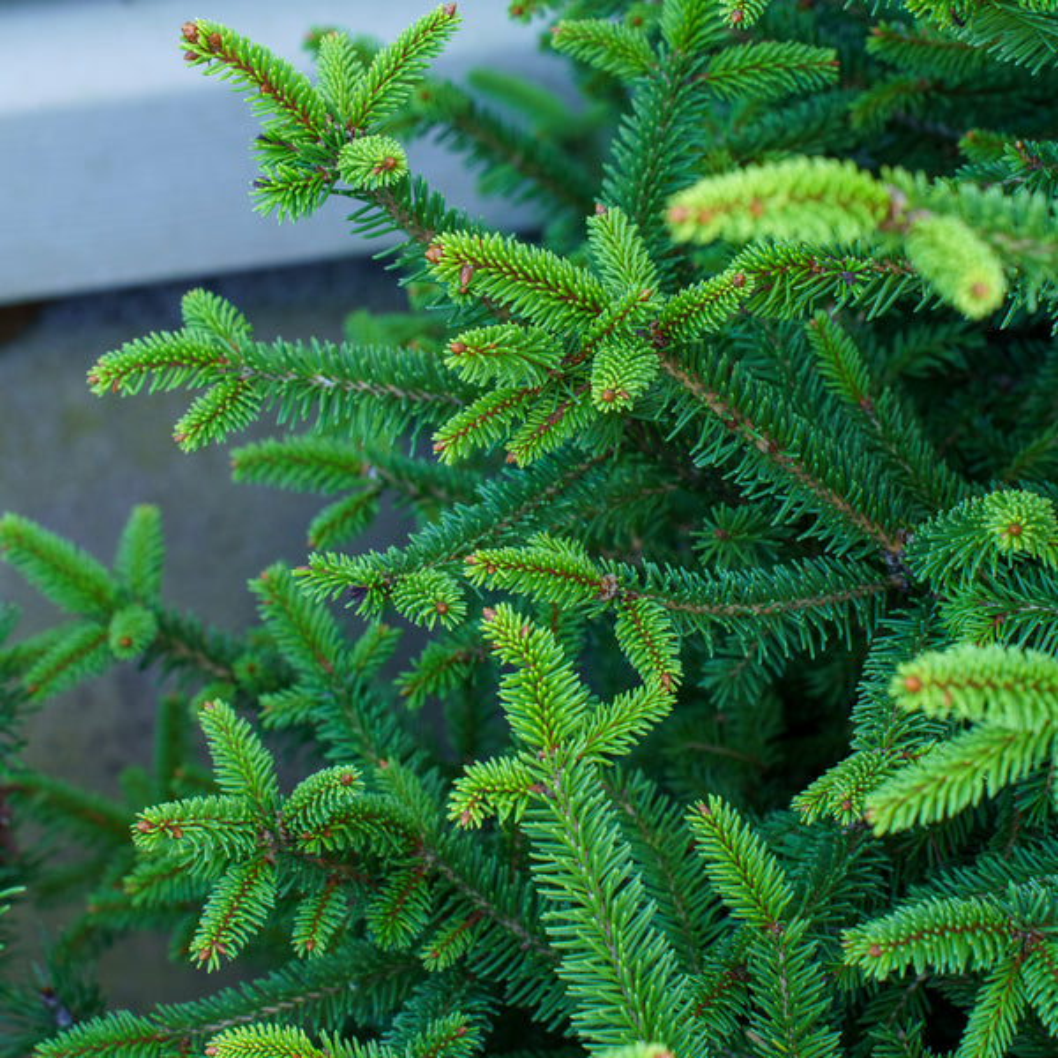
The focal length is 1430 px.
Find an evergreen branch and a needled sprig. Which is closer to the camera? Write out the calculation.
Evergreen branch: at (605, 919), depth ≈ 42.8 cm
Needled sprig: at (843, 223), depth ≈ 34.0 cm
Depths: 34.0 < 42.8
Closer: needled sprig
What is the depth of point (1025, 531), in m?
0.435
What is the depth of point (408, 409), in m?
0.509
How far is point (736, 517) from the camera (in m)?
0.527
